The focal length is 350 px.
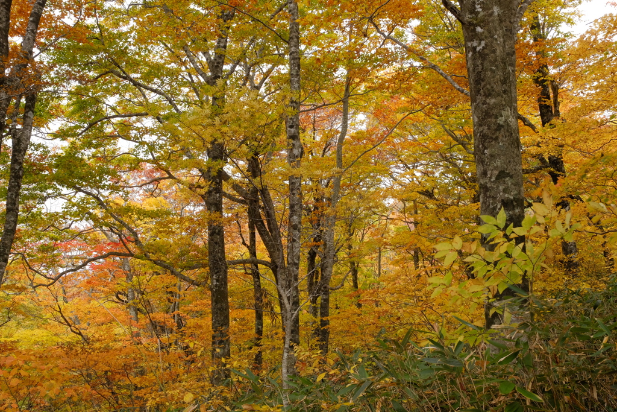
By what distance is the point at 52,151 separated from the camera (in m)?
8.36

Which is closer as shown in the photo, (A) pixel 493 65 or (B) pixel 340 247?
(A) pixel 493 65

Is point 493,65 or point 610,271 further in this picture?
point 610,271

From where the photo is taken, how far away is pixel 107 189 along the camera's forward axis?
792cm

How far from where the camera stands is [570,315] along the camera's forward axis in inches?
61.0

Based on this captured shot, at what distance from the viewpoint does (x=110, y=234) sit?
12.6 m

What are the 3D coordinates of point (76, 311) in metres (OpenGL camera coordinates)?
(-7.46, -3.39, -11.27)

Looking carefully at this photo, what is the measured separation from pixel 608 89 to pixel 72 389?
437 inches

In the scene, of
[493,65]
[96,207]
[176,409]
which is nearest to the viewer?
[176,409]

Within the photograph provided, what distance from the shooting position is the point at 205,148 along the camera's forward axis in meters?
5.28

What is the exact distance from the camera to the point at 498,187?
243 cm

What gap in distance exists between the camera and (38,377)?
244 inches

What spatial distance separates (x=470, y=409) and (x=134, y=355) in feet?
30.9

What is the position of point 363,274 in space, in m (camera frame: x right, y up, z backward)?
(2.22, -2.80, -14.30)

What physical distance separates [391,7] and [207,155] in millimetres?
4713

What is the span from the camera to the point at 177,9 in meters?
7.29

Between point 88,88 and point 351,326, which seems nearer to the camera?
point 88,88

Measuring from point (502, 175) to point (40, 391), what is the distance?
6.40 metres

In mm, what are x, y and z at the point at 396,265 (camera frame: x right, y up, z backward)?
(2221, -1485, -8828)

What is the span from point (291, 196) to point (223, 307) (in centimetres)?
429

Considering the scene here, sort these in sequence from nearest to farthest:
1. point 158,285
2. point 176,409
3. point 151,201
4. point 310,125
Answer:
point 176,409, point 158,285, point 310,125, point 151,201

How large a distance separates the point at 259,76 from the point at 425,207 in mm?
6840

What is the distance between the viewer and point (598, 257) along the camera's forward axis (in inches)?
284
